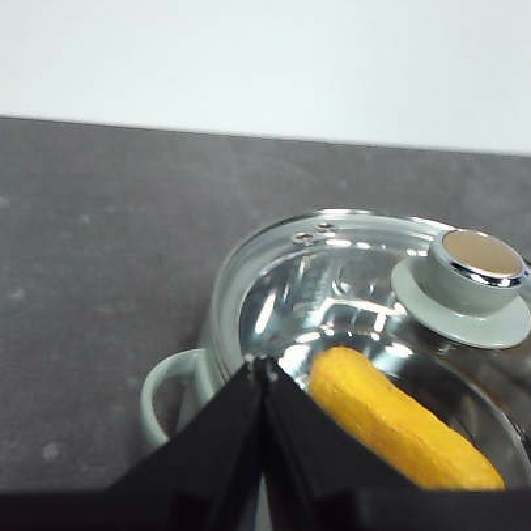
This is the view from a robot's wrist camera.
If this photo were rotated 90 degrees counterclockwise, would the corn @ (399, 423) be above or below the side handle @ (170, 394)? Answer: above
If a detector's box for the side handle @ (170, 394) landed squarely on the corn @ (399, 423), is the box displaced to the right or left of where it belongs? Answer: right
